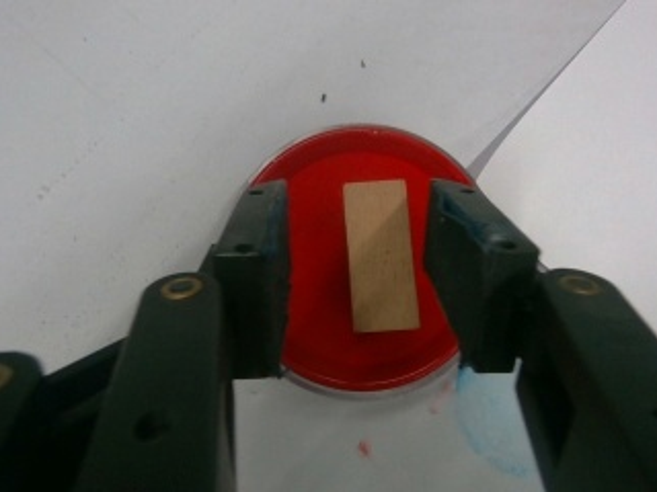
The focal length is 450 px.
The estimated depth of the small wooden block seen at (380, 255) from the camera is 108mm.
The Euclidean distance from point (282, 443) to the small wooden block seen at (380, 255) measures 68mm.
The camera is separated from point (520, 320) by 81mm.
From the viewpoint of this photo, point (23, 193) is 148mm away.
In the real scene, point (23, 193) and point (263, 357) are separated by 117mm, point to point.
